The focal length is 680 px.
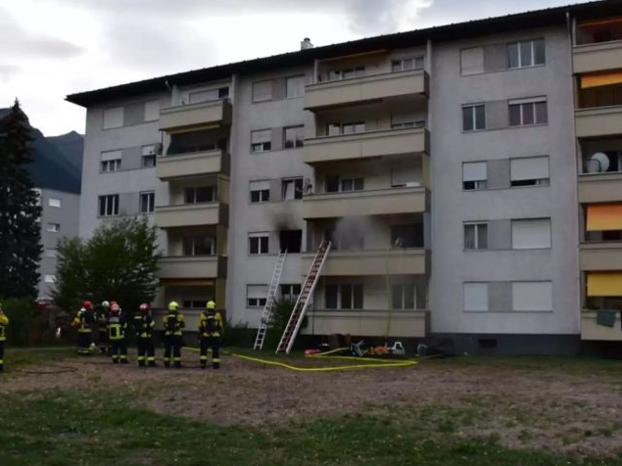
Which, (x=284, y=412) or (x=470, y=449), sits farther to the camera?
(x=284, y=412)

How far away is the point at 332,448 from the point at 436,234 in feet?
78.4

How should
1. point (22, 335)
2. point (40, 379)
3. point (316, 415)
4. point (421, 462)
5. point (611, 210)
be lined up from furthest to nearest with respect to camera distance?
1. point (22, 335)
2. point (611, 210)
3. point (40, 379)
4. point (316, 415)
5. point (421, 462)

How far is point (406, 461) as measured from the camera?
8.46 meters

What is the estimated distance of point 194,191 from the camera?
39.2m

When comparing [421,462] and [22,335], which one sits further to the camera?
[22,335]

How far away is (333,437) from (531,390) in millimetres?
7777

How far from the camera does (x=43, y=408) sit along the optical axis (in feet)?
41.7

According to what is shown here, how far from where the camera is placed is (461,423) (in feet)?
36.8

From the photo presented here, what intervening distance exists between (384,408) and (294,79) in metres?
26.8

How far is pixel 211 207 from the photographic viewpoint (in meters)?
37.0

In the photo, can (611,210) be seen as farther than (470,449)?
Yes

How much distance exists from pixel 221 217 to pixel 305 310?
7878mm

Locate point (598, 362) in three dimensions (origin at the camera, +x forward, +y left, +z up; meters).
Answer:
(25.36, -10.86, -4.89)

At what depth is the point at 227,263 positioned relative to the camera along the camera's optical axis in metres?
37.2

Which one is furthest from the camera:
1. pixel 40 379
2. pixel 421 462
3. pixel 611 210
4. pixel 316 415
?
pixel 611 210

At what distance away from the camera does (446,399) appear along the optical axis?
1421cm

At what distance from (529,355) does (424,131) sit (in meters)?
11.3

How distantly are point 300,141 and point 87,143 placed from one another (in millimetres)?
14829

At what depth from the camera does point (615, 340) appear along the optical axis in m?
27.5

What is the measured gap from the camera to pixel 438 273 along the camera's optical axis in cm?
3202

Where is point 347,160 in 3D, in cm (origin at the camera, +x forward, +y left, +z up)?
(3362, -179, 360)

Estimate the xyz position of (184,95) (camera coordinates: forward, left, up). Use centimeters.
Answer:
(3997, 736, 802)
